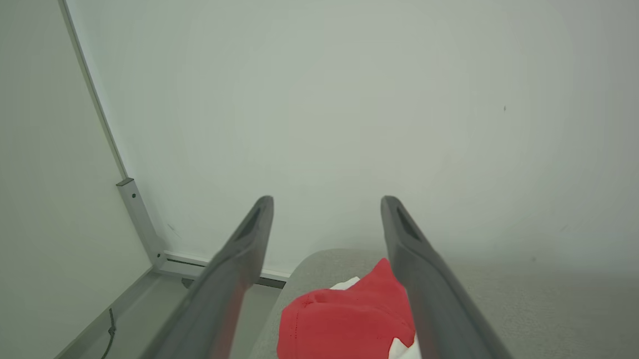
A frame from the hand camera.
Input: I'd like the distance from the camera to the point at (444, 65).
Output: 44.6 cm.
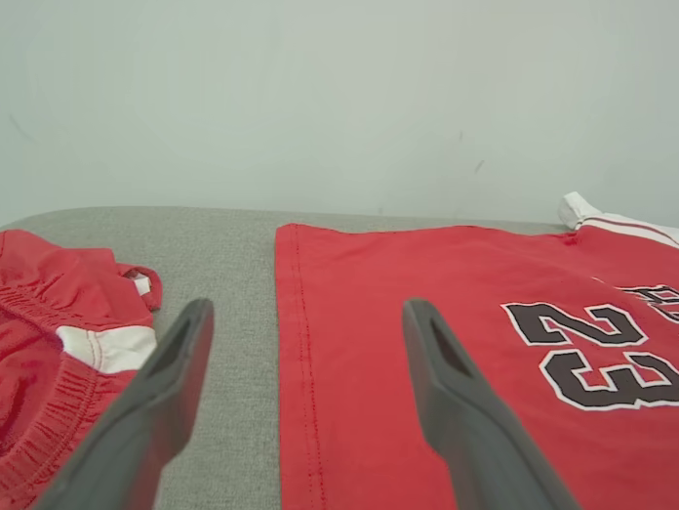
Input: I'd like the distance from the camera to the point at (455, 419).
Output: 7.9 cm.
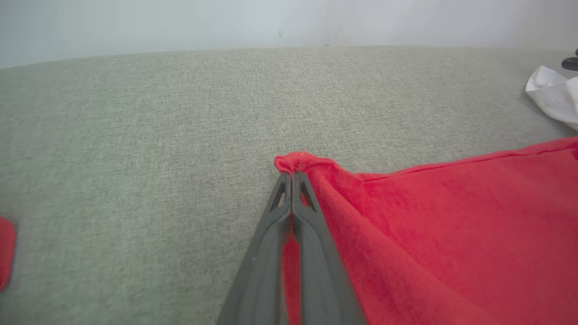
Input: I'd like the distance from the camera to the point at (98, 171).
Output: 11.4 cm.
